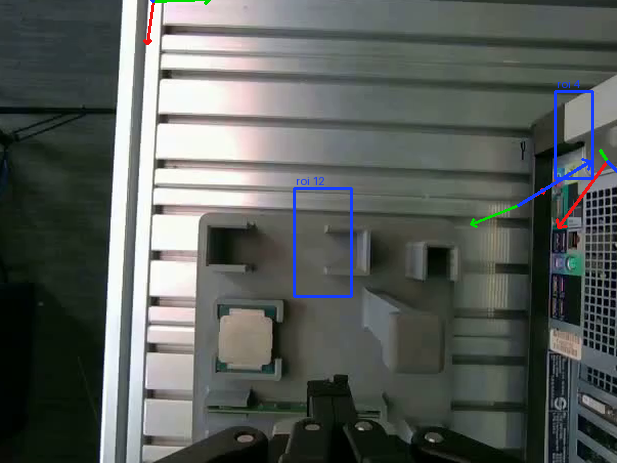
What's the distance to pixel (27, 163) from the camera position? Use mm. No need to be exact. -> About 1220 millimetres.
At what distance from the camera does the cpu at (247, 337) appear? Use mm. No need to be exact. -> About 325 millimetres.
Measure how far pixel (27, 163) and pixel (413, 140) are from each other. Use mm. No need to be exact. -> About 1290 millimetres.
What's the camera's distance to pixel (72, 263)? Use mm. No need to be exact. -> About 1198 millimetres.
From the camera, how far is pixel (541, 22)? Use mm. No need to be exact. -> About 362 millimetres.
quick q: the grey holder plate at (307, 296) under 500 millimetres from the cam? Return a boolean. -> True
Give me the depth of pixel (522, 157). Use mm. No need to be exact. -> About 356 millimetres.
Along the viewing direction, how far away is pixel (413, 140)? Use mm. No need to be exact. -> About 356 millimetres.
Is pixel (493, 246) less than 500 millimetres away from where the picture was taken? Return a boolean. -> True
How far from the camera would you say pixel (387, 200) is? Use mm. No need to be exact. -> About 353 millimetres.
